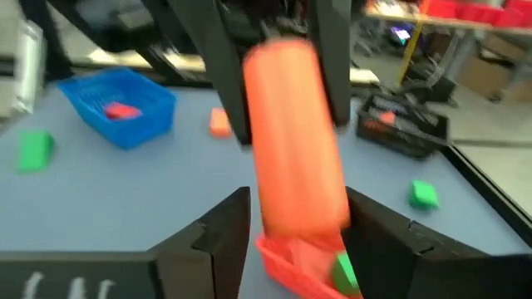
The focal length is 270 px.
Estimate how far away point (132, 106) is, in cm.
48.2
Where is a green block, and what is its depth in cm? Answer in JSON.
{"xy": [36, 149], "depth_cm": 35.4}
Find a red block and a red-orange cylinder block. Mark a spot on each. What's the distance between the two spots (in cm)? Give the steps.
Red block: at (119, 111), depth ≈ 43.5 cm
Red-orange cylinder block: at (296, 154), depth ≈ 8.6 cm
Gap across the image ≈ 25.8 cm
Depth gap = 43.5 − 8.6 = 34.9 cm
Straight-line distance = √(gap across the image² + depth gap²) = √(25.8² + 34.9²) = 43.4 cm
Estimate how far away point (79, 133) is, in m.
0.406
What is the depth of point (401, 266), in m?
0.063
